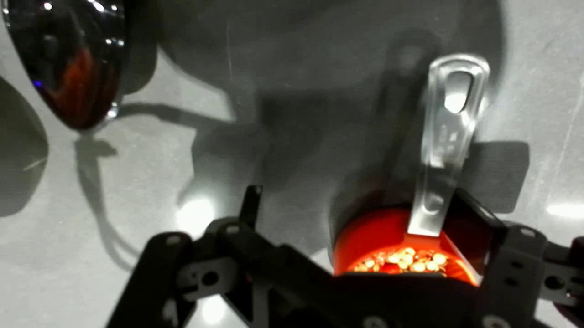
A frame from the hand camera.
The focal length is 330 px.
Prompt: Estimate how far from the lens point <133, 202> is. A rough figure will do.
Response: 0.18 m

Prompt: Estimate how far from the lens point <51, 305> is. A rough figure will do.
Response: 0.22 m

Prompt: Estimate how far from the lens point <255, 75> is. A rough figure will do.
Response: 0.15 m

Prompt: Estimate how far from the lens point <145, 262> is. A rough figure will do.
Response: 0.10 m

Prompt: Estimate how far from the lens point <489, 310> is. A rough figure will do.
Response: 0.07 m

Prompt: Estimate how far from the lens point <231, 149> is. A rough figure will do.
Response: 0.16 m

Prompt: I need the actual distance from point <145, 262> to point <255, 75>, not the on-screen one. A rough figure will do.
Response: 0.09 m

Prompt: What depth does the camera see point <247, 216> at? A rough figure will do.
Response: 0.13 m

